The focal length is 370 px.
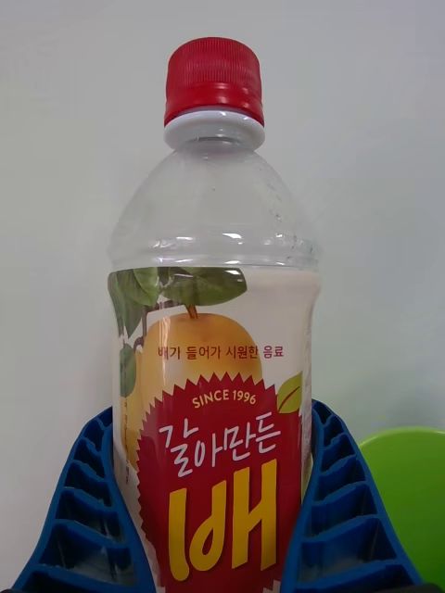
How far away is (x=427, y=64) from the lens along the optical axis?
0.314 meters

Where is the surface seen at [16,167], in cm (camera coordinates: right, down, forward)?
(-14.7, -9.4, 26.0)

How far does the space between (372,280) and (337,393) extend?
11.7 cm

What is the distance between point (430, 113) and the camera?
324 mm

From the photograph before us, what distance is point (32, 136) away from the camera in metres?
0.259

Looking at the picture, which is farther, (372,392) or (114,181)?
(372,392)

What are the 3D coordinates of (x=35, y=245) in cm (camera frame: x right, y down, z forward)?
(-13.5, -3.9, 26.3)

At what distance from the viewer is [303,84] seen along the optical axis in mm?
290

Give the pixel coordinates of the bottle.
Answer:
(214, 370)

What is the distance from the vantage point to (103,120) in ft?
0.865

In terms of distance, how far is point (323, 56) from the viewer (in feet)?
0.950

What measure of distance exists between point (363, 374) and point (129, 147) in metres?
0.300

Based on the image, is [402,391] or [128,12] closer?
[128,12]

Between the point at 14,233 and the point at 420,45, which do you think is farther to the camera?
the point at 420,45

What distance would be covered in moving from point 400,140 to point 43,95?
0.963 ft

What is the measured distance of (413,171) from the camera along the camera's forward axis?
0.332 meters

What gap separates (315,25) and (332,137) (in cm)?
8.7

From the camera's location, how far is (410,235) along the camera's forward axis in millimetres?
346
